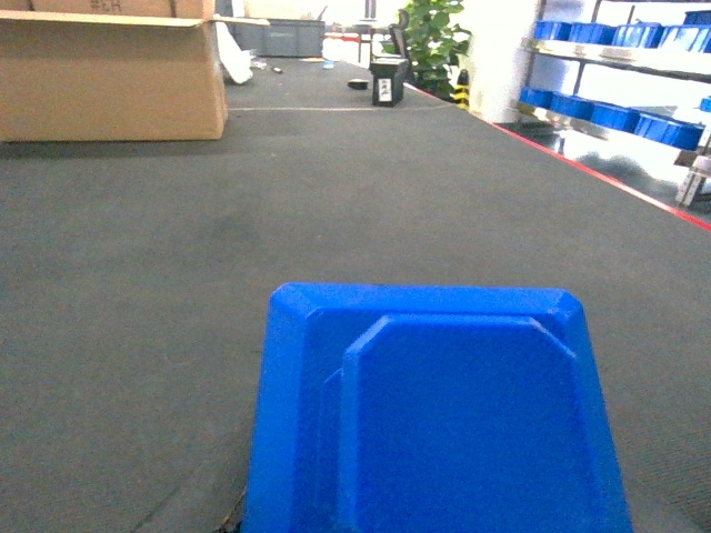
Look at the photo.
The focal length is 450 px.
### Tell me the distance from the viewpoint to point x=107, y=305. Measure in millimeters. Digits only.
479

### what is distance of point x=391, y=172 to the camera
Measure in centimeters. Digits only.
91.1

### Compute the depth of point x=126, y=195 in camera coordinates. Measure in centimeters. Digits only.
74.9

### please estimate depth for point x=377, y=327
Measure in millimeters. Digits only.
66

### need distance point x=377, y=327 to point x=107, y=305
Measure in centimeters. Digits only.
49.9

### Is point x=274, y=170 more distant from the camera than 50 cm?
Yes

